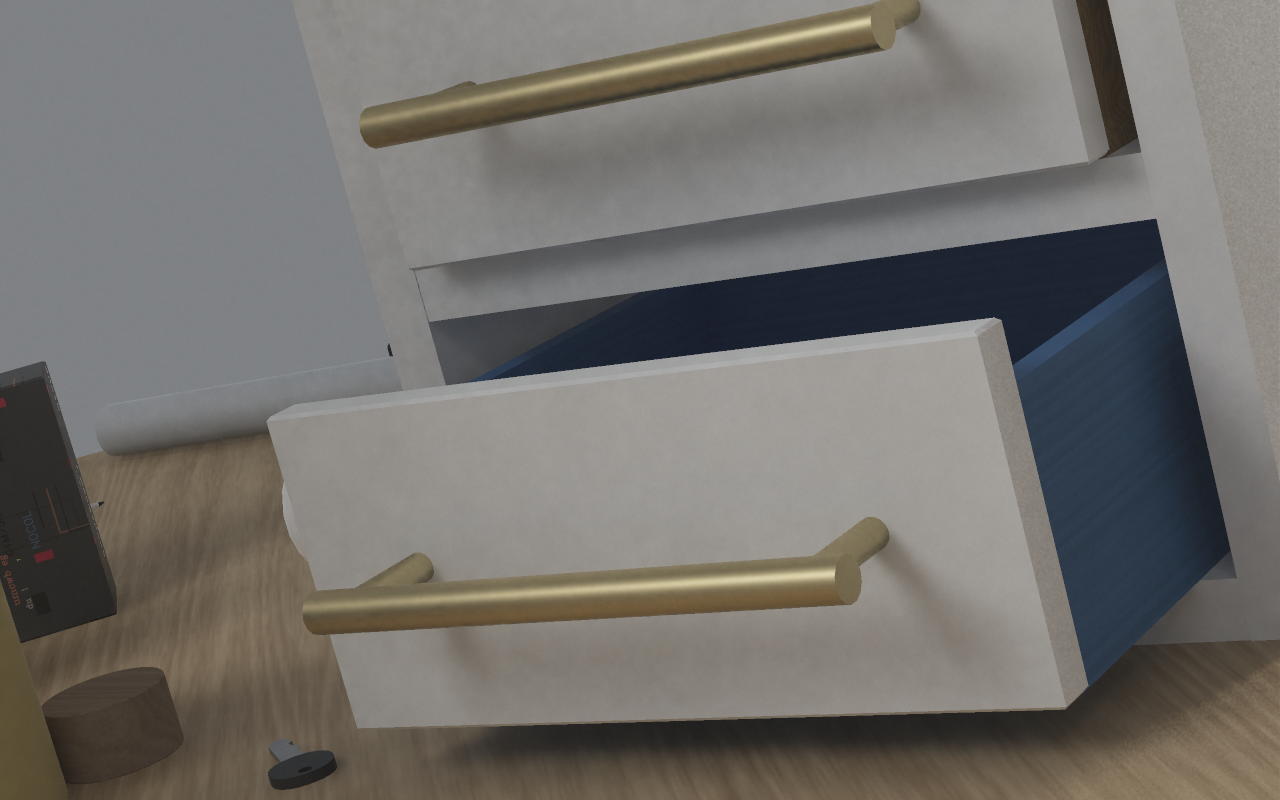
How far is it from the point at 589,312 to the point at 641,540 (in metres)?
0.20

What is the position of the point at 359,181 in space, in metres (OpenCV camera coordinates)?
(-0.079, -0.061, 0.772)

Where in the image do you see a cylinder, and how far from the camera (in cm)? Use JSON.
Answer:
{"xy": [113, 725], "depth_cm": 79.8}

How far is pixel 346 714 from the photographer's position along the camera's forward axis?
2.633 feet

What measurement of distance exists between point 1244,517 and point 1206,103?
3.93 inches

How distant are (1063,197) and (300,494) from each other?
0.684 feet

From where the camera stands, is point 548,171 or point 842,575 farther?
point 548,171

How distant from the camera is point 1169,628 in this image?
678 millimetres

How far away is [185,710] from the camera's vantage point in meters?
0.85

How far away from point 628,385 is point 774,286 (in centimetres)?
20.6

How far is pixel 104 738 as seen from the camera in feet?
2.62

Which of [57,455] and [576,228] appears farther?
[57,455]

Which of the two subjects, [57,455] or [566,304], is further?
[57,455]

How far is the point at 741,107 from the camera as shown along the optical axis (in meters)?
0.68

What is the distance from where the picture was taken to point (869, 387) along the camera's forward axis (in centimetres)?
60.4

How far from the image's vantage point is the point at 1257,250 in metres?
0.65

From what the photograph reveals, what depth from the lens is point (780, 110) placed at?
2.222 ft

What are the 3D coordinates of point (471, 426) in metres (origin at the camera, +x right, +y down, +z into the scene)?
(-0.041, 0.006, 0.670)
